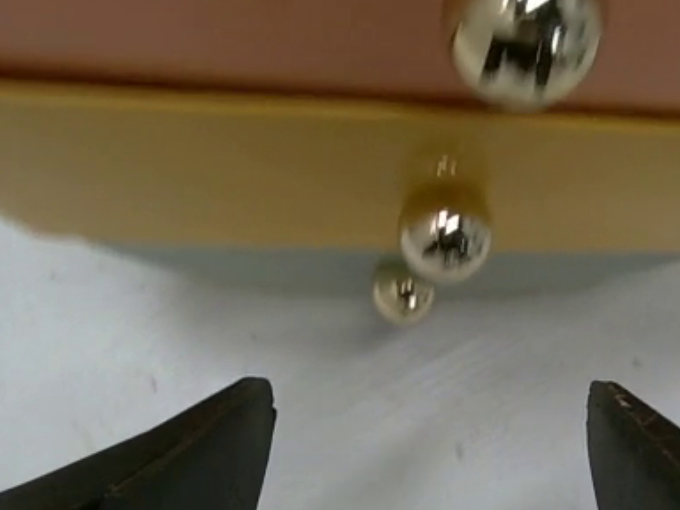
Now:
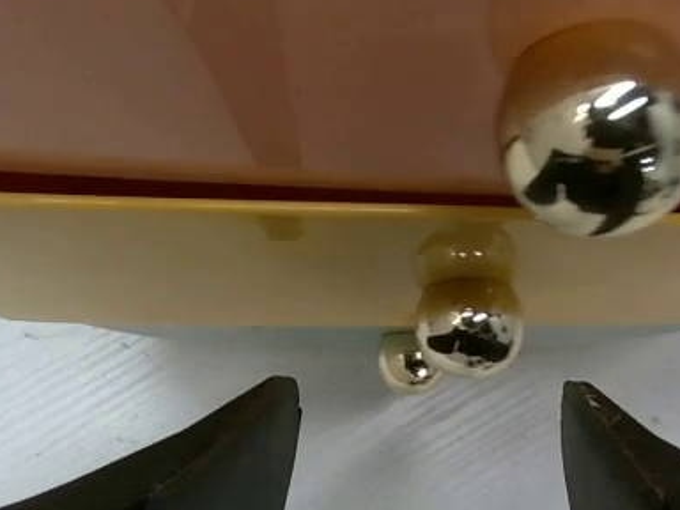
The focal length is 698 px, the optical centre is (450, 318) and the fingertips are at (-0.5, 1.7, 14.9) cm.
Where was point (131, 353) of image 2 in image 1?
[147, 292]
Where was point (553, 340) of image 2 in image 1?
[535, 274]
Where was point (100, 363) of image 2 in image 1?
[117, 303]
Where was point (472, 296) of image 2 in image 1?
[447, 203]
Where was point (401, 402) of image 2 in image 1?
[393, 339]
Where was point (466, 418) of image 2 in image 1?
[458, 358]
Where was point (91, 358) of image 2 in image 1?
[109, 298]
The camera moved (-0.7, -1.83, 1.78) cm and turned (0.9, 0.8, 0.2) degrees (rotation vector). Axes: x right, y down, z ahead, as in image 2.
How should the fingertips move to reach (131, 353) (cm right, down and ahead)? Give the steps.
Same point in image 1: (147, 292)
Lens distortion: small
Without the rotation = (147, 292) rotated by (-0.9, -0.8, -0.2) degrees = (135, 304)
Disparity in y = 304 - 353 = -49 px
Pixels from centre = 304 - 318 = -14 px
Depth = (focal length · move down - pixels from centre · move ahead) / disparity = (698 · (-1.83) - (-14) · 1.78) / (-49) = (-1277.34 - (-24.92)) / (-49) = -1252.42 / (-49) = 25.6 cm
Right of the camera = (x - centre x) · depth / focal length = (131 - 450) · 25.6 / 698 = -11.7 cm
Down from the camera = (y - centre y) · depth / focal length = (353 - 318) · 25.6 / 698 = 1.3 cm
From the fingertips = (right, down, depth) - fingertips = (-11.7, 1.3, 25.6) - (-0.5, 1.7, 14.9) = (-11.2, -0.4, 10.7) cm
Would the fingertips close on that exact spot? no
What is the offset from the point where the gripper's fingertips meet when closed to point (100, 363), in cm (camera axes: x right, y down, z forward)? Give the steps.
Same point in image 1: (117, 303)
Lens distortion: small
Without the rotation = (117, 303) rotated by (-0.9, -0.8, -0.2) degrees = (105, 315)
Disparity in y = 315 - 363 = -48 px
Pixels from centre = 315 - 318 = -3 px
Depth = (focal length · move down - pixels from centre · move ahead) / disparity = (698 · (-1.83) - (-3) · 1.78) / (-48) = (-1277.34 - (-5.34)) / (-48) = -1272 / (-48) = 26.5 cm
Right of the camera = (x - centre x) · depth / focal length = (100 - 450) · 26.5 / 698 = -13.3 cm
Down from the camera = (y - centre y) · depth / focal length = (363 - 318) · 26.5 / 698 = 1.7 cm
From the fingertips = (right, down, depth) - fingertips = (-13.3, 1.7, 26.5) - (-0.5, 1.7, 14.9) = (-12.8, 0.0, 11.6) cm
Would the fingertips close on that exact spot? no
